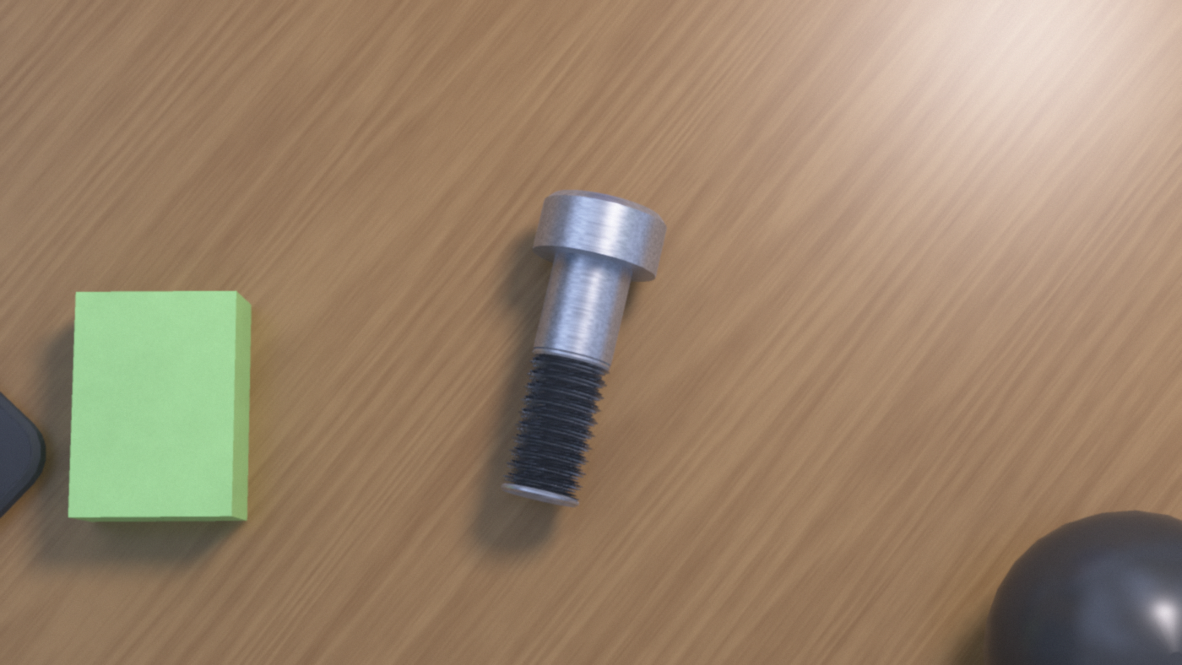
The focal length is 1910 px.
Input: what is distance of the block at (160, 407) to the camera
Measure in centimeters. Number only.
Output: 45.6
Input: The surface at (87, 14) further away than the surface at (1105, 597)?
Output: Yes.
Input: the depth at the bolt at (577, 332) (centimeters)? Number only.
Output: 45.5
